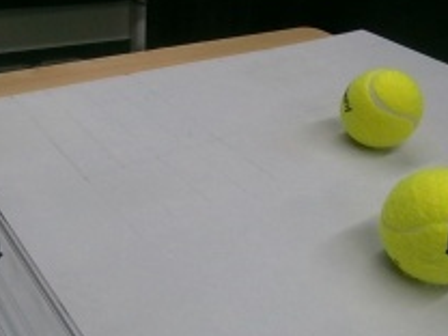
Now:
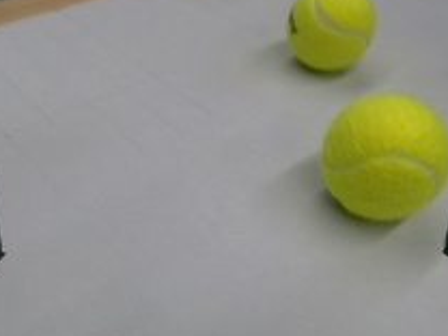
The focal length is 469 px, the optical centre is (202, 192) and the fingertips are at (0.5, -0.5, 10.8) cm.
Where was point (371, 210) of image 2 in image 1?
[429, 271]
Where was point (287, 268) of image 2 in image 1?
[349, 319]
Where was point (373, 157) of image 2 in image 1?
[435, 222]
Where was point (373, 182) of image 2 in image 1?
[434, 244]
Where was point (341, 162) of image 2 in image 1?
[402, 225]
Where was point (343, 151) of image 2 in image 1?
[405, 215]
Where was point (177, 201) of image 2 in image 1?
[243, 249]
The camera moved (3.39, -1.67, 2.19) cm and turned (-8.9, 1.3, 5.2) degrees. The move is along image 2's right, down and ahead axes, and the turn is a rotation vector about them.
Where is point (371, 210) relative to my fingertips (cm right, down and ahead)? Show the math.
Match in image 1: (429, 271)
Lens distortion: small
Corrected for the turn = (429, 271) rotated by (8.9, -1.3, -5.2) degrees = (417, 177)
Shift in x = 417 − 371 = 46 px
Pixels from centre = 417 − 202 = 215 px
Depth = (focal length × move right − pixels from centre × move ahead) ÷ shift = (469 × 3.39 − 215 × 2.19) ÷ 46 = (1589.91 − 470.85) ÷ 46 = 1119.06 ÷ 46 = 24.3 cm
Right of the camera = (x − centre x) × depth ÷ focal length = (371 − 202) × 24.3 ÷ 469 = 8.8 cm
Down from the camera = (y − centre y) × depth ÷ focal length = (210 − 192) × 24.3 ÷ 469 = 0.9 cm
Offset = (right, down, depth) − fingertips = (8.8, 0.9, 24.3) − (0.5, -0.5, 10.8) = (8.3, 1.4, 13.5) cm
Between the fingers? no
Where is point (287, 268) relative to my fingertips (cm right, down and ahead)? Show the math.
Match in image 1: (349, 319)
Lens distortion: small
Corrected for the turn = (349, 319) rotated by (8.9, -1.3, -5.2) degrees = (341, 230)
Shift in x = 341 − 287 = 54 px
Pixels from centre = 341 − 202 = 139 px
Depth = (focal length × move right − pixels from centre × move ahead) ÷ shift = (469 × 3.39 − 139 × 2.19) ÷ 54 = (1589.91 − 304.41) ÷ 54 = 1285.5 ÷ 54 = 23.8 cm
Right of the camera = (x − centre x) × depth ÷ focal length = (287 − 202) × 23.8 ÷ 469 = 4.3 cm
Down from the camera = (y − centre y) × depth ÷ focal length = (268 − 192) × 23.8 ÷ 469 = 3.9 cm
Offset = (right, down, depth) − fingertips = (4.3, 3.9, 23.8) − (0.5, -0.5, 10.8) = (3.8, 4.4, 13.0) cm
Between the fingers? no
